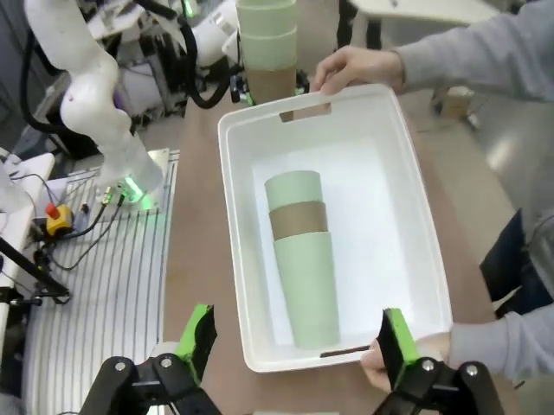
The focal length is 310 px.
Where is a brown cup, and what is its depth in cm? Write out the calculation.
Location: (300, 218)
Endpoints: (296, 203), (301, 233)
Size in pixels = √((301 - 296)² + (233 - 203)²) = 30 px
Actual size ≈ 3.7 cm
Depth = focal length × actual size / size in pixels = 310 × 3.7 / 30 = 38.2 cm
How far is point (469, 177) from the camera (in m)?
1.771
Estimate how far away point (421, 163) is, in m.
0.663
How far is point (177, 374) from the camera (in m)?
0.086
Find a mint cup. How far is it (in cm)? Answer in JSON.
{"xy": [305, 255], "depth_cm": 36.4}
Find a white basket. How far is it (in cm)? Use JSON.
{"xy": [358, 147], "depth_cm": 42.6}
